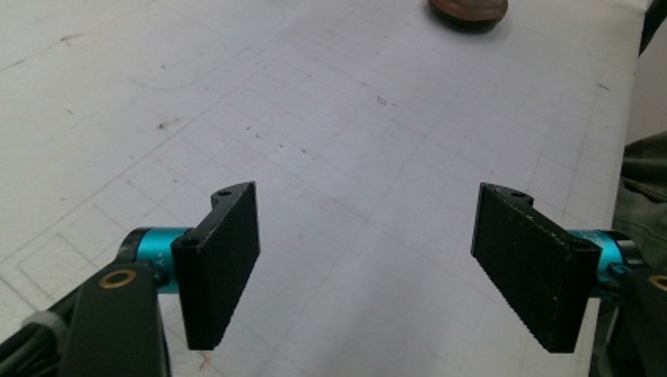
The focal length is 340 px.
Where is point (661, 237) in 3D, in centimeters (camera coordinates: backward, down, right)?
(-27.2, 4.1, 26.4)

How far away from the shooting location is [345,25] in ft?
0.991

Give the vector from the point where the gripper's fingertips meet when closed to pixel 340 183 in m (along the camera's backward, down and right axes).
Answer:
(-0.090, -0.009, -0.006)

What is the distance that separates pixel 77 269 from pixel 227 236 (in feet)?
0.404

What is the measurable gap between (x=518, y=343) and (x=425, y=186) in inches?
3.72

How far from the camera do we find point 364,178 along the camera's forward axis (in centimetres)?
20.7

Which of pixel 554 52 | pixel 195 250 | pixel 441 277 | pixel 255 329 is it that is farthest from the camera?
pixel 554 52

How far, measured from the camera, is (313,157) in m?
0.211

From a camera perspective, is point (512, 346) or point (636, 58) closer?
point (512, 346)

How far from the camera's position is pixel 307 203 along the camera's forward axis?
0.629ft

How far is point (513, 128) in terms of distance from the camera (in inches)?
9.76

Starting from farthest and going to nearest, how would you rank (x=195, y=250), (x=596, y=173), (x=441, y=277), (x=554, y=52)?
(x=554, y=52), (x=596, y=173), (x=441, y=277), (x=195, y=250)

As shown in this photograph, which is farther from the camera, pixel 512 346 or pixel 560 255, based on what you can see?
pixel 512 346

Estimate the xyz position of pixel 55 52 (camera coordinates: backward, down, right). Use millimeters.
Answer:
(-241, -96, -197)

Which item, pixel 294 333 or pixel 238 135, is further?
pixel 238 135

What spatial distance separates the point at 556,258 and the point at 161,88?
0.798ft

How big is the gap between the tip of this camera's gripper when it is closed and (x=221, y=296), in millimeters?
54

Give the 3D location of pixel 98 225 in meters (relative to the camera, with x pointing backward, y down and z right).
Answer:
(-0.170, 0.019, -0.118)

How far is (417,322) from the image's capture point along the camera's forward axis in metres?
0.160

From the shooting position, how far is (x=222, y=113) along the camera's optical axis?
0.224 m

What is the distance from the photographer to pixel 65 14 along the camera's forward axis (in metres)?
0.266

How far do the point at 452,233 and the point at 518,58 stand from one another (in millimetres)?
204

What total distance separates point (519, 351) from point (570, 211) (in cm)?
10.0

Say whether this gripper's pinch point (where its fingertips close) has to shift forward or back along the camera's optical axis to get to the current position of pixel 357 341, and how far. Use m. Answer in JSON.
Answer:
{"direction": "forward", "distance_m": 0.040}

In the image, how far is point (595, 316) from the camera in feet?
0.570

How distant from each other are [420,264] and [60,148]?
0.213 meters

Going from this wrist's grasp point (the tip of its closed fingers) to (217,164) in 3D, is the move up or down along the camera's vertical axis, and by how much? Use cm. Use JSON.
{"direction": "up", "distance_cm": 2.0}
